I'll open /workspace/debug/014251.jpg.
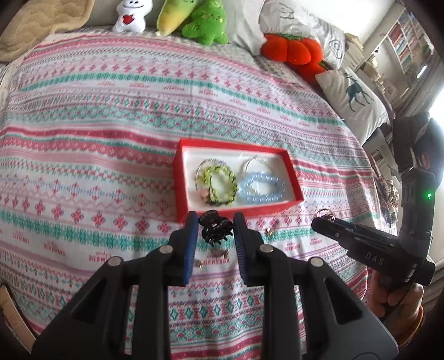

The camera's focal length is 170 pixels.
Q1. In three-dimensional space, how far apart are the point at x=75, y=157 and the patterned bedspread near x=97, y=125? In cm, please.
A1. Close to 6.3 centimeters.

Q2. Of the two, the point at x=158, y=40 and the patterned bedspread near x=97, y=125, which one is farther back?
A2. The point at x=158, y=40 is further away.

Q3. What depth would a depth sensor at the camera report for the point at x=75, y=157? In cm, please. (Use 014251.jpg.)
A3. The point at x=75, y=157 sits about 17.1 centimeters away.

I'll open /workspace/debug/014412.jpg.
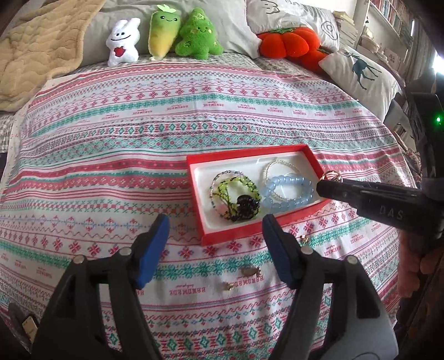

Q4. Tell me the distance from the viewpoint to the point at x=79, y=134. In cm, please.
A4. 22.9 centimeters or so.

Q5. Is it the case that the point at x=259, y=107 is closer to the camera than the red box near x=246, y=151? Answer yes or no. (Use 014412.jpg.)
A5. No.

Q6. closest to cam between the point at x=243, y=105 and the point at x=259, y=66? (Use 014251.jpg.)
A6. the point at x=243, y=105

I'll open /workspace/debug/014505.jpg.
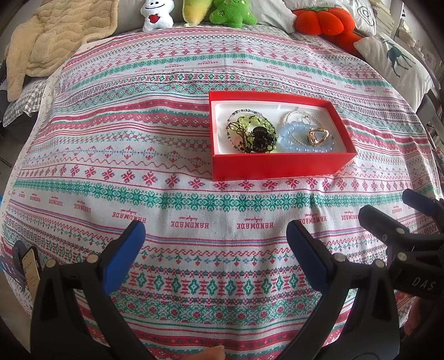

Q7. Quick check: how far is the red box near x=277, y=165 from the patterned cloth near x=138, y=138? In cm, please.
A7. The distance is about 17.4 centimeters.

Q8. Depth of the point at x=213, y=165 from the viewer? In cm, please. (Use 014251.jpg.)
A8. 22.1 centimeters or so.

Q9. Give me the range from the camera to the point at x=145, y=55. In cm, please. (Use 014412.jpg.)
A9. Around 44.1 centimeters.

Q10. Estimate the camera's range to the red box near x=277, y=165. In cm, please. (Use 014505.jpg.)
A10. Roughly 17.2 centimeters.

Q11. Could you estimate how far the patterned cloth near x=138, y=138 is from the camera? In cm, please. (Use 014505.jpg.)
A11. 20.6 centimeters from the camera.

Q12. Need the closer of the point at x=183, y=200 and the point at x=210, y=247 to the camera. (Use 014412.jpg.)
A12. It's the point at x=210, y=247.

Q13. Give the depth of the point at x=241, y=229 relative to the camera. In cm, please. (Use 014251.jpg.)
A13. Somewhere near 9.7 centimeters.

